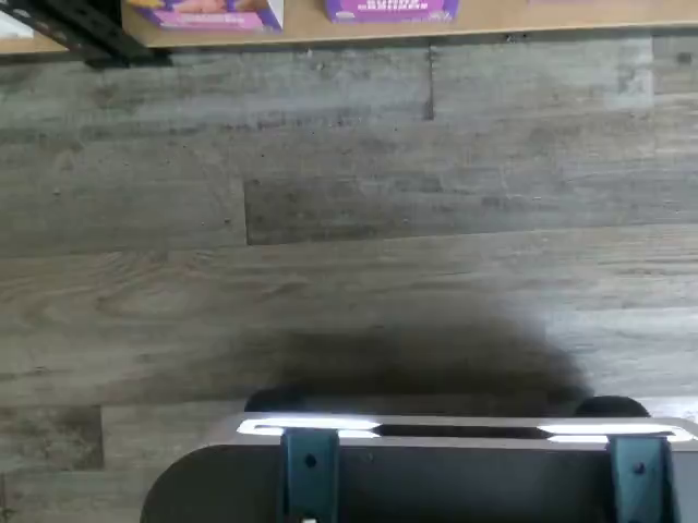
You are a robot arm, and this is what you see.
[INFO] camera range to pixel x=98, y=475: 85cm.
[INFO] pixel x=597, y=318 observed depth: 81cm.
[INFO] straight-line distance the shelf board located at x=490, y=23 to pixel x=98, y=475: 73cm.
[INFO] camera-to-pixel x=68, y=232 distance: 84cm.
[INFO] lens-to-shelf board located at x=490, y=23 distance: 73cm.
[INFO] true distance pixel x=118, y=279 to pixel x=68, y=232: 9cm.
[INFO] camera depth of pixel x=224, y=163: 82cm.
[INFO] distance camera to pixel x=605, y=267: 80cm.
